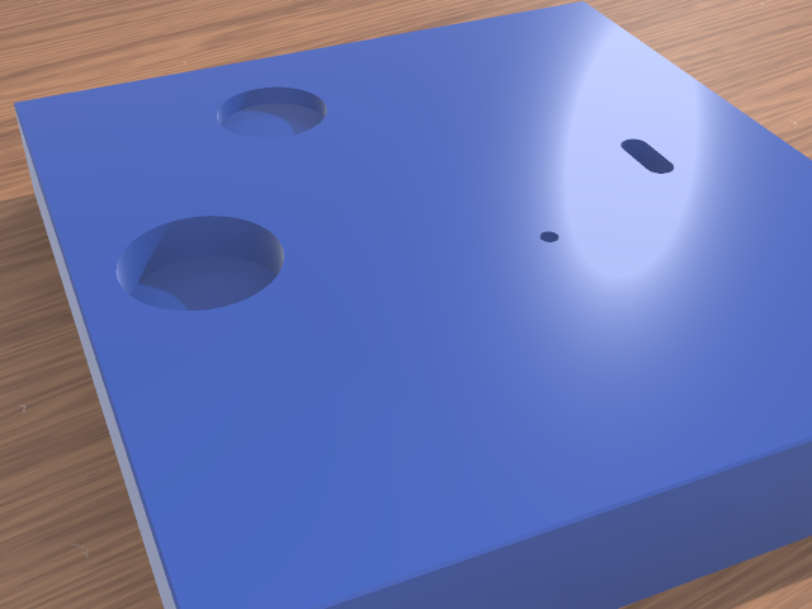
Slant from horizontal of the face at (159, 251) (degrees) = 90
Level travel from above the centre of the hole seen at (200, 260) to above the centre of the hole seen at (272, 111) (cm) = 7
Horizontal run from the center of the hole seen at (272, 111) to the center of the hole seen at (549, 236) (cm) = 9
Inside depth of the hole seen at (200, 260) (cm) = 1
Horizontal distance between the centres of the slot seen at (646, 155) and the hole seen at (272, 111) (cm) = 9
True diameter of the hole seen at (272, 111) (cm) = 3
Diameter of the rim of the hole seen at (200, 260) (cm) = 3
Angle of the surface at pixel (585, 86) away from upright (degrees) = 90
